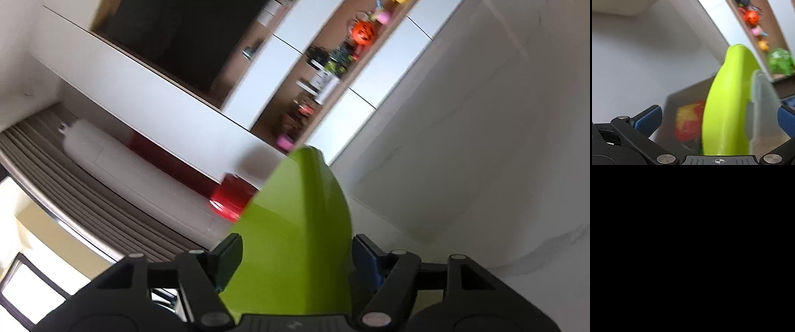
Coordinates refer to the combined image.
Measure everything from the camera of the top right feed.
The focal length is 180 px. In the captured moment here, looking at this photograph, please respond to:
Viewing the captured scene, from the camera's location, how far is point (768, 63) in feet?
6.30

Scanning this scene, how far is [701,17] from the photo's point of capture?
4.783 feet

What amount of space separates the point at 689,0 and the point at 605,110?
4.444 feet

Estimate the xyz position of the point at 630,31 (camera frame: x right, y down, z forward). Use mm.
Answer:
(-98, -74, 261)

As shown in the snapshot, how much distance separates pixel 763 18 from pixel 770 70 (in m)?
0.60

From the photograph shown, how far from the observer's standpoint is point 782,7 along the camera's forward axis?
4.560ft

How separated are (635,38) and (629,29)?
18mm

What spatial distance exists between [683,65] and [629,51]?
124 millimetres

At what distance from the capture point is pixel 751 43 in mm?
1713

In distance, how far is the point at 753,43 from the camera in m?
1.73

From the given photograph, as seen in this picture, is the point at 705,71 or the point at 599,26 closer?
the point at 599,26

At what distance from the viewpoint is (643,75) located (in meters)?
0.26

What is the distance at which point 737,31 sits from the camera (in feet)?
5.41

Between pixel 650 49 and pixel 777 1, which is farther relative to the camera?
pixel 777 1

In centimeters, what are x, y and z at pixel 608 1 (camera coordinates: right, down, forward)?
(-11.0, -9.6, 19.5)

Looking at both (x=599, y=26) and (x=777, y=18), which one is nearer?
(x=599, y=26)

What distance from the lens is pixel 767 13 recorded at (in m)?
1.72
